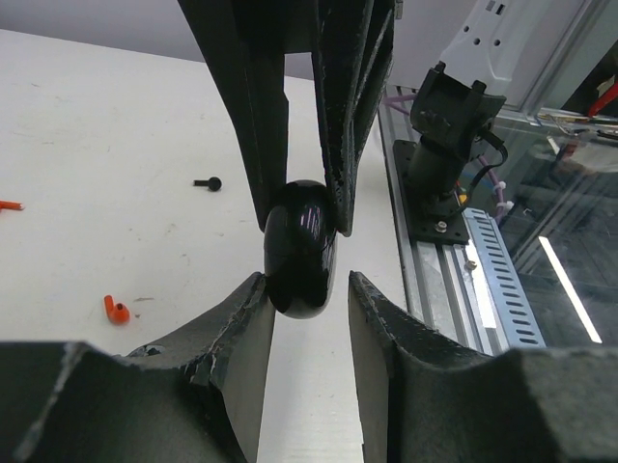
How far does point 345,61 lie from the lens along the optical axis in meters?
0.103

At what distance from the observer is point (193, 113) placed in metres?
0.535

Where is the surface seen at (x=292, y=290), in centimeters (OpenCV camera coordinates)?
(-0.5, 1.8, 12.0)

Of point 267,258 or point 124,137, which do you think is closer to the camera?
point 267,258

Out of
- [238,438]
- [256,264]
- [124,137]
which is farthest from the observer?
[124,137]

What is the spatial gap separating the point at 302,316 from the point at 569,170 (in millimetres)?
633

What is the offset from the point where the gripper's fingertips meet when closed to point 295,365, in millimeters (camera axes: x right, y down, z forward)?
(-11, 85, 150)

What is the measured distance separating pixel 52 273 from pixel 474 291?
396mm

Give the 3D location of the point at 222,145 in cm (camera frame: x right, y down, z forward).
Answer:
(-11.3, -11.7, 49.1)

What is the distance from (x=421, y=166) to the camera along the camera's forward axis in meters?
0.453

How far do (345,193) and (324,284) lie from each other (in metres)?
0.030

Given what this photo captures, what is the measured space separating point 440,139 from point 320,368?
0.269m

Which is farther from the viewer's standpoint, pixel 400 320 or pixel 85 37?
pixel 85 37

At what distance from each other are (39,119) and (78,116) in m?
0.044

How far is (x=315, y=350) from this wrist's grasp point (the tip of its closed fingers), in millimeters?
179

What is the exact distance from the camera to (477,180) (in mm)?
468

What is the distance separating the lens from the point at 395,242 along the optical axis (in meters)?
0.415

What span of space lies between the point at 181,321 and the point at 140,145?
0.859 feet

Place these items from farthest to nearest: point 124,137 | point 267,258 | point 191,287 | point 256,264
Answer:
point 124,137
point 256,264
point 191,287
point 267,258

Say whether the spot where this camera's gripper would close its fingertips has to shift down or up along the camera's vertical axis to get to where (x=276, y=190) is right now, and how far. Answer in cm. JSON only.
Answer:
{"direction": "up", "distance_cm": 3.4}

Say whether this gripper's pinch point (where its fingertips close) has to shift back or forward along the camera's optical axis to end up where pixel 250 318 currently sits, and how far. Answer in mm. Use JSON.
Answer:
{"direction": "back", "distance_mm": 49}

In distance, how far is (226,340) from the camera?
3.22 inches

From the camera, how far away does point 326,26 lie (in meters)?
0.100

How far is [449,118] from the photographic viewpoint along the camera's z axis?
390 millimetres

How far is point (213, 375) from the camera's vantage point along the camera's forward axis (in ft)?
0.220

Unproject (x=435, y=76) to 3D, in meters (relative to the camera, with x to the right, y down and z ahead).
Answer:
(0.131, -0.164, 0.389)

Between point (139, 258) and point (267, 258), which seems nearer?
point (267, 258)
